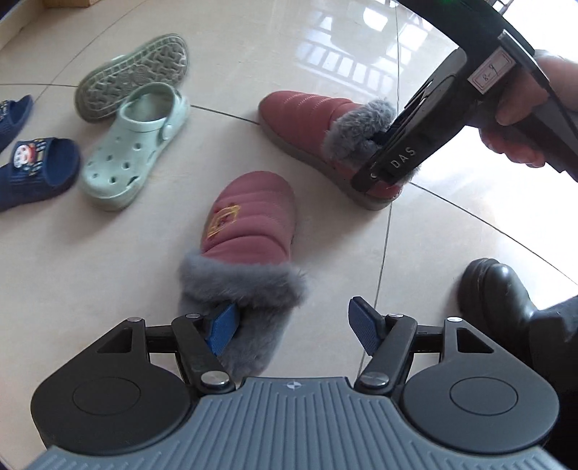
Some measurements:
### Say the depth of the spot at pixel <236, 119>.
30.4 centimeters

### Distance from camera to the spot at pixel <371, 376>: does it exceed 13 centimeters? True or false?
False

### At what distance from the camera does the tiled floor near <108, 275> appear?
22.2 centimeters

